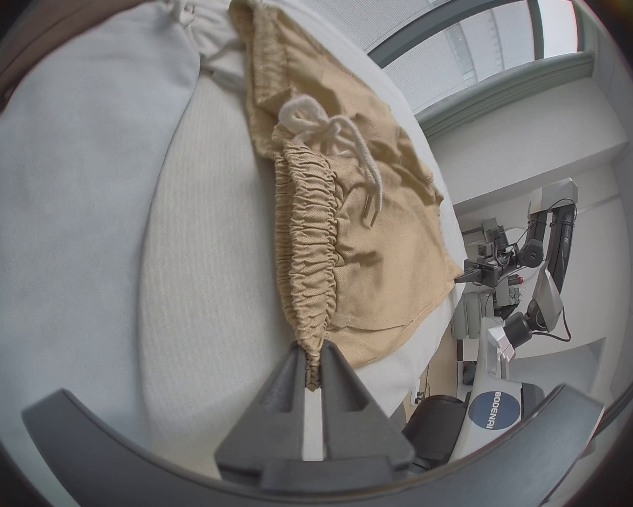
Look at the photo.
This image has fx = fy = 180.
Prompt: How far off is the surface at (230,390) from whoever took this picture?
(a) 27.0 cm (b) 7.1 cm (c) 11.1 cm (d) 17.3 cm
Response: b

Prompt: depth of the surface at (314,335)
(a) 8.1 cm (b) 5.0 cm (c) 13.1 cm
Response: a

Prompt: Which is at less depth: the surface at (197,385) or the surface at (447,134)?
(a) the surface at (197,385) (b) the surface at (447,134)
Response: a

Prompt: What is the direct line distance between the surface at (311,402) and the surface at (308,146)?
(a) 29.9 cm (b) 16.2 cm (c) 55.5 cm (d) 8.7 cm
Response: b

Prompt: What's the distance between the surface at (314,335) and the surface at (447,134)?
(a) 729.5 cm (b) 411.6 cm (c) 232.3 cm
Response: c

